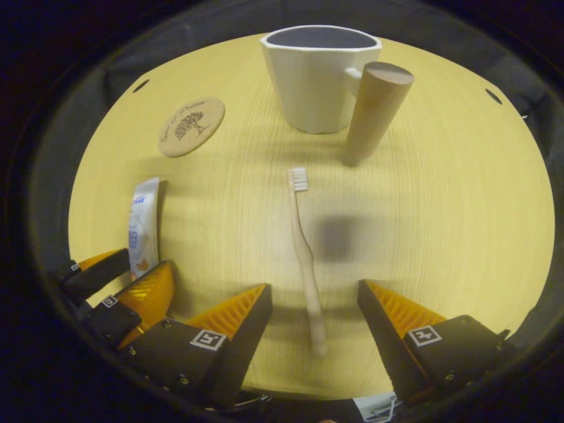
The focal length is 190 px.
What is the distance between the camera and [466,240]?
0.404ft

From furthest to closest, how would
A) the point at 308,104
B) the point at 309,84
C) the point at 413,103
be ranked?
the point at 413,103, the point at 308,104, the point at 309,84

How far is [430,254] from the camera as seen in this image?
0.428 feet

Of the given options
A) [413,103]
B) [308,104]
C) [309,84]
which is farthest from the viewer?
[413,103]

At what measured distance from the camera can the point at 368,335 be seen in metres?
0.13

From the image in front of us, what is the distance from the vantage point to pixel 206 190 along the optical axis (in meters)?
0.17

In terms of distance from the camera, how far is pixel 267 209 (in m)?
0.16

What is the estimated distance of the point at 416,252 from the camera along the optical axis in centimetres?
13.4

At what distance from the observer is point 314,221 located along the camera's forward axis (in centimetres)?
15.3

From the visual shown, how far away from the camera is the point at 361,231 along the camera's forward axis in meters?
0.14

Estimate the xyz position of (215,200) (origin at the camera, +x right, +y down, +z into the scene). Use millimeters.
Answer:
(-62, -12, 169)

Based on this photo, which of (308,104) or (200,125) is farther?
(200,125)

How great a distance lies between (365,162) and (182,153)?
0.626ft

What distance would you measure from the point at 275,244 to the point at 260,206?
0.125 ft

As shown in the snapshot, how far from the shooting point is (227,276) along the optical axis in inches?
6.17

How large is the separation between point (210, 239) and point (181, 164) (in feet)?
0.33

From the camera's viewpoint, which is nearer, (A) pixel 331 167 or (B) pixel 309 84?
(B) pixel 309 84

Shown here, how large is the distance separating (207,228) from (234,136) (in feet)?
0.35

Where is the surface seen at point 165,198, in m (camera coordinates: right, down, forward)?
(-0.129, -0.017, 0.180)

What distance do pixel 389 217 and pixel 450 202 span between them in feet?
0.25

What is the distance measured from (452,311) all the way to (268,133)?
0.964ft

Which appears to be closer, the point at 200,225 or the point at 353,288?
the point at 353,288

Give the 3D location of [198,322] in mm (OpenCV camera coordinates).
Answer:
(-54, 73, 86)
